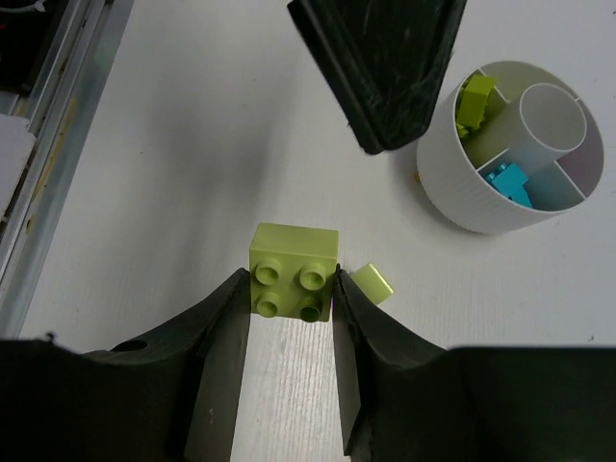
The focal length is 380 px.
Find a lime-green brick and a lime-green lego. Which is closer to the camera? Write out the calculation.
Lime-green brick: at (475, 95), depth ~ 31.9 cm
Lime-green lego: at (294, 259), depth ~ 13.4 cm
Comparison: 13.4 < 31.9
Closer to the camera: lime-green lego
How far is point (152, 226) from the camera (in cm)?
33.5
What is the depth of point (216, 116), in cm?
37.6
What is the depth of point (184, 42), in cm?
39.2
